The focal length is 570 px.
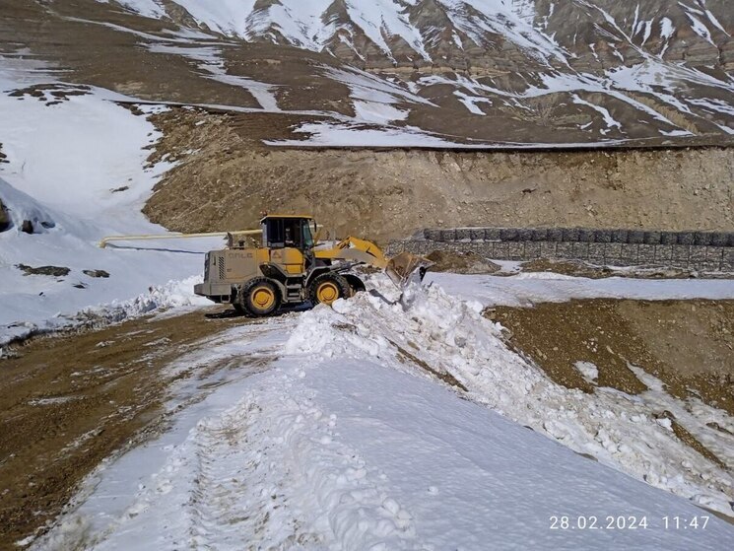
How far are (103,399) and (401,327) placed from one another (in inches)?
234

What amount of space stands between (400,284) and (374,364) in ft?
13.5

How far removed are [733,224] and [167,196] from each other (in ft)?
91.5

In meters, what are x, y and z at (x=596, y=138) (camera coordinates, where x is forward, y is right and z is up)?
(53.24, 21.30, 12.71)

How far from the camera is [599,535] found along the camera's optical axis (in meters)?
4.08

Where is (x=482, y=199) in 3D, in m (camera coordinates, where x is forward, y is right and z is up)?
(29.86, 6.00, 3.95)

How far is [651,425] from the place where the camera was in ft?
38.3

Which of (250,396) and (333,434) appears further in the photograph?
(250,396)

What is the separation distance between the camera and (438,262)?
22174 millimetres

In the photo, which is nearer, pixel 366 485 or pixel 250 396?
pixel 366 485

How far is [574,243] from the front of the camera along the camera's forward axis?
926 inches

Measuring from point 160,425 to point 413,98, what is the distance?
72.2 meters

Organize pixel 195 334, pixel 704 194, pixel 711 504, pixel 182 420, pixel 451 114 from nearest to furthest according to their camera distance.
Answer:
pixel 182 420 < pixel 711 504 < pixel 195 334 < pixel 704 194 < pixel 451 114

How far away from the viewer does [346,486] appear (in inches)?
175

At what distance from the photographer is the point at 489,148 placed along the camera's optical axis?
3166 cm

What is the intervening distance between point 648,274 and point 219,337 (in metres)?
15.6

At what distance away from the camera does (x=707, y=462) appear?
11.1m

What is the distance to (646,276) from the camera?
19915 millimetres

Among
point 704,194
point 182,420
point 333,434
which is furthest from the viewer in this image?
point 704,194

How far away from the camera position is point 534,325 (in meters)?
14.4

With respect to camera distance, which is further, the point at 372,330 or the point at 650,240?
the point at 650,240

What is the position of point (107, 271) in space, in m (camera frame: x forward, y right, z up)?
(16.88, -7.63, 0.12)

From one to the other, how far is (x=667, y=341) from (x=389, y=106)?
46.7m
